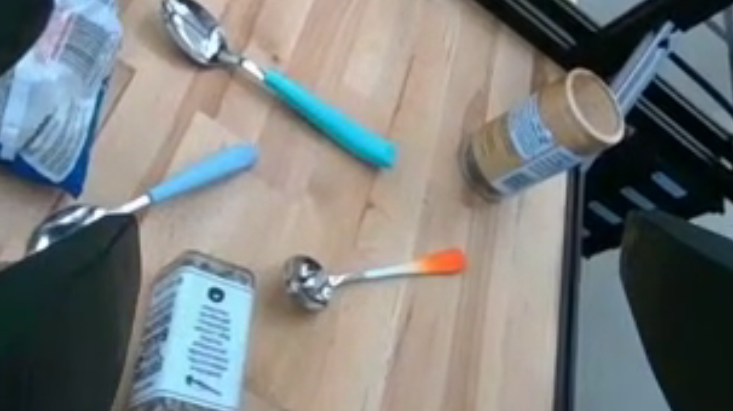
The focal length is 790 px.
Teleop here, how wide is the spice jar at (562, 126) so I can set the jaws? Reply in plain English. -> About 5.7 cm across.
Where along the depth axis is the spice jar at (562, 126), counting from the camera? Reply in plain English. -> The camera is 54.1 cm from the spice jar at (562, 126).
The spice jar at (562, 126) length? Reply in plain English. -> It's 12.3 cm long.
